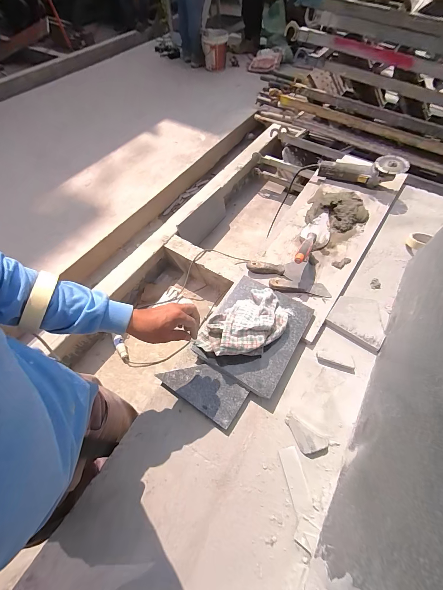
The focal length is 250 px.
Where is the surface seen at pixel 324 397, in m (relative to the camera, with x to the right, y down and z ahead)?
(0.243, 0.243, 0.587)

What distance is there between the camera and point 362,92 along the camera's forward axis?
1.62m

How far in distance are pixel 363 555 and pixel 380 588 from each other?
0.168 ft

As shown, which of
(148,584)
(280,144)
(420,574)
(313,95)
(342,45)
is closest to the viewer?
(420,574)

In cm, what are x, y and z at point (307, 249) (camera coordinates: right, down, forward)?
(23.4, -12.4, 67.5)

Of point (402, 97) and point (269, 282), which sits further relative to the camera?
point (402, 97)

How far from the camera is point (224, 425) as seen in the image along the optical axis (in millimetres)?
543

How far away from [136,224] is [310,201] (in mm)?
1387

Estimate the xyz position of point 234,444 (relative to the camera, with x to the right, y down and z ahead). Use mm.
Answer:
(28, 324, 539)

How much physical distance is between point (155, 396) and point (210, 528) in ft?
0.89

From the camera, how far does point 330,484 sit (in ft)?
1.65

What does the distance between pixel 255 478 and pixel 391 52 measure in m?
2.17

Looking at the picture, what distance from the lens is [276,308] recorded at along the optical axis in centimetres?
64.6

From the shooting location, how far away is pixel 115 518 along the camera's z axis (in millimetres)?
481

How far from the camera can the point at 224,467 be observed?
51.9 centimetres

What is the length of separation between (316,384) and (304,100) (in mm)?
2038

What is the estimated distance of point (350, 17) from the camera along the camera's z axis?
136.8 cm

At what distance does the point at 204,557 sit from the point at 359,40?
2.32 metres

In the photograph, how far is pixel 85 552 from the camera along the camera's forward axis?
457 millimetres

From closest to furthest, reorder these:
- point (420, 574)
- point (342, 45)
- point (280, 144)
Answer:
1. point (420, 574)
2. point (342, 45)
3. point (280, 144)

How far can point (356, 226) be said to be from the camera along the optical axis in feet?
2.77

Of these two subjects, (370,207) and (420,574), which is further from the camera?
(370,207)

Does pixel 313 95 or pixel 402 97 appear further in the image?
pixel 313 95
